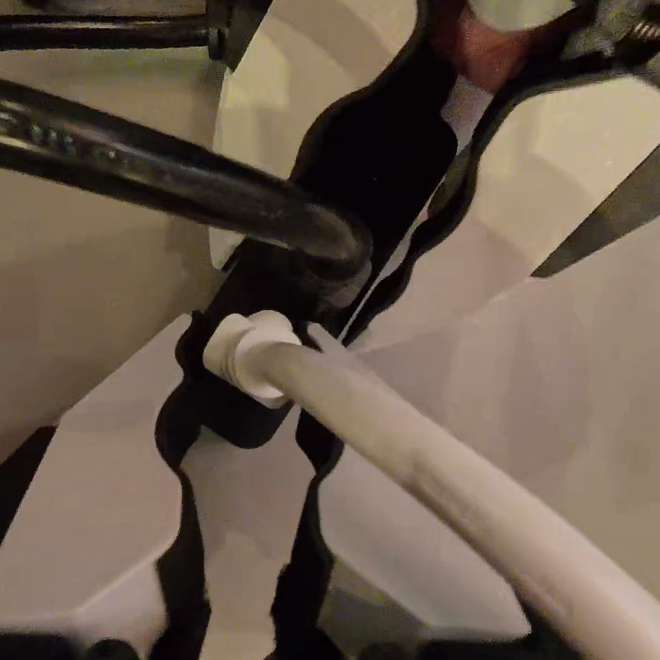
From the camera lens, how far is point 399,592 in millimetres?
67

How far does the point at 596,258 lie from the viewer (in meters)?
0.215

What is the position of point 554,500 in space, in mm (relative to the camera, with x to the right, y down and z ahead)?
(80, 64, 206)

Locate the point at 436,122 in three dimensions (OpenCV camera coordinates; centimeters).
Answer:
(2.8, -5.9, 16.5)

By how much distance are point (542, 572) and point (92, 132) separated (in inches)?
2.62

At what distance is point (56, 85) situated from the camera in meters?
0.168

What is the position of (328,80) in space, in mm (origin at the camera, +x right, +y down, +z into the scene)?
(-2, -52, 117)

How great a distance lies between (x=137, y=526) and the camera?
2.73 inches

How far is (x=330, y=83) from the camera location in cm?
11.7

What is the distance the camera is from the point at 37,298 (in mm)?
162

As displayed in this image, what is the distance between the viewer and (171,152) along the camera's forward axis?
0.187 feet

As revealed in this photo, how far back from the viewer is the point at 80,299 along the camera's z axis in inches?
6.54

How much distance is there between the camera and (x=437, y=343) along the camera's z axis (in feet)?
0.649
